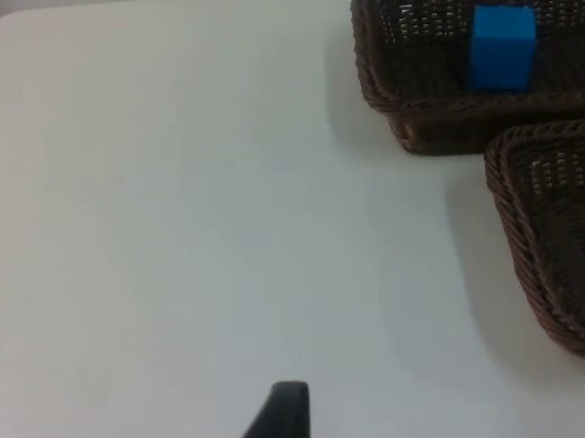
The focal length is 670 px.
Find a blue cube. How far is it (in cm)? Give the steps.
Location: (502, 46)
Edge pixels: (470, 48), (535, 48)
Apparent size = 535 - 470 = 65 px
True size ≈ 5.1 cm
Distance from the camera = focal length × true size / apparent size = 670 × 5.1 / 65 = 52.6 cm
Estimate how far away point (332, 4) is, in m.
0.72
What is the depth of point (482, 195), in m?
0.53
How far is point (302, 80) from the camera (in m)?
0.64
